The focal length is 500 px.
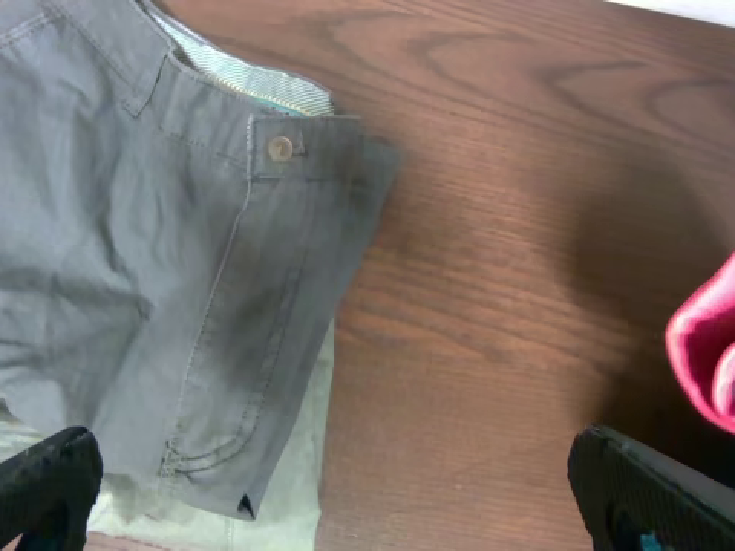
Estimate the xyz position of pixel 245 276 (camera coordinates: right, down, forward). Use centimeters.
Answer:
(-6.6, 0.0, 26.5)

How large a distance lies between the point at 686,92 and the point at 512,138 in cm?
17.8

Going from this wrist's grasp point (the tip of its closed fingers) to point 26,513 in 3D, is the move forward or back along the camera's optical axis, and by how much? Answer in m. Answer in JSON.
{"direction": "back", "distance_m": 0.023}

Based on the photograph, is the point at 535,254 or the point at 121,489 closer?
the point at 121,489

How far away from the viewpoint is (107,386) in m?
0.264

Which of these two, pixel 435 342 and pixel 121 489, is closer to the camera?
pixel 121 489

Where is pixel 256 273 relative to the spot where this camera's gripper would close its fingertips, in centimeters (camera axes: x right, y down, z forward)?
(-5.4, -3.5, 17.1)

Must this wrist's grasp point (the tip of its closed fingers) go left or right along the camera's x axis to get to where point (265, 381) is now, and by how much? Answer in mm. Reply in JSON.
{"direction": "left", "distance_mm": 47}

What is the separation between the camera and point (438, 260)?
364mm

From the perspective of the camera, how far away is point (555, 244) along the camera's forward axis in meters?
0.384

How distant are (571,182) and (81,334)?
36.3cm

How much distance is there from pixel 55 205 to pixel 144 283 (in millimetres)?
65

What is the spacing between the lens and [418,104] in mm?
402

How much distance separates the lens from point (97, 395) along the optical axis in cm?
26.0

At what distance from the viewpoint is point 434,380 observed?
337 mm

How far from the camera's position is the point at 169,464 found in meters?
0.247

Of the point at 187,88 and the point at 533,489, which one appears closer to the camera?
the point at 187,88

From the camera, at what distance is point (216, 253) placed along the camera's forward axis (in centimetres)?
28.2

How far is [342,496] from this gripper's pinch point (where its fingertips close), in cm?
23.4

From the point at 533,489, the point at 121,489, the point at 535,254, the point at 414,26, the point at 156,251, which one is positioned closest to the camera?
the point at 121,489

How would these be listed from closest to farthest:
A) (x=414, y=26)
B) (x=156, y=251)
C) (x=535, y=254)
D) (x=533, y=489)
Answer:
(x=156, y=251) < (x=533, y=489) < (x=535, y=254) < (x=414, y=26)

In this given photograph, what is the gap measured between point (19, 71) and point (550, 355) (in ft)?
1.238

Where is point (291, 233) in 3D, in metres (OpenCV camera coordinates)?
(-0.042, -0.023, 0.274)

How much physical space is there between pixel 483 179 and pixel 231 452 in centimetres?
26.8

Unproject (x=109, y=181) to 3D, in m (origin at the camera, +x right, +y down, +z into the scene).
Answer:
(-0.155, -0.057, 0.289)

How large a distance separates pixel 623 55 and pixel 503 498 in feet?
1.274

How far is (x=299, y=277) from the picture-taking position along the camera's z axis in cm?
27.5
